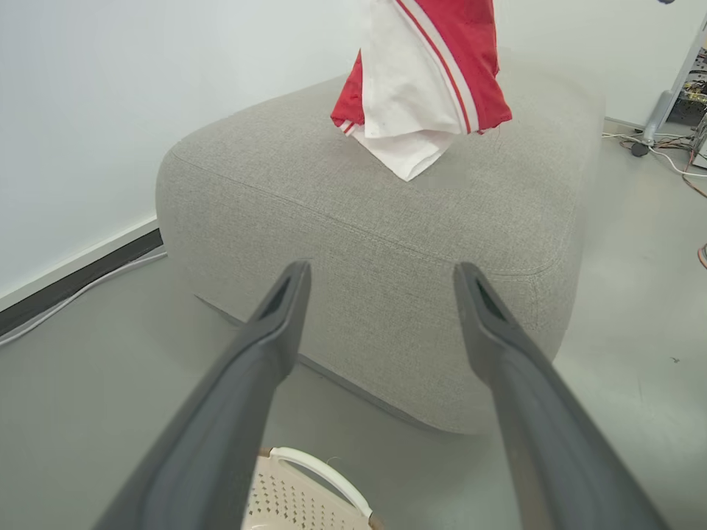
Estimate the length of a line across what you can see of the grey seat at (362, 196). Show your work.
Physical span ~ 50.0 cm
Edge pixels: (196, 130), (577, 282)
Apparent span = sqrt((577 - 196)**2 + (282 - 130)**2) = 410 px
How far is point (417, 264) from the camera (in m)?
0.333
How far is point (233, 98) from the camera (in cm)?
79.4
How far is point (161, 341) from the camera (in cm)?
59.5
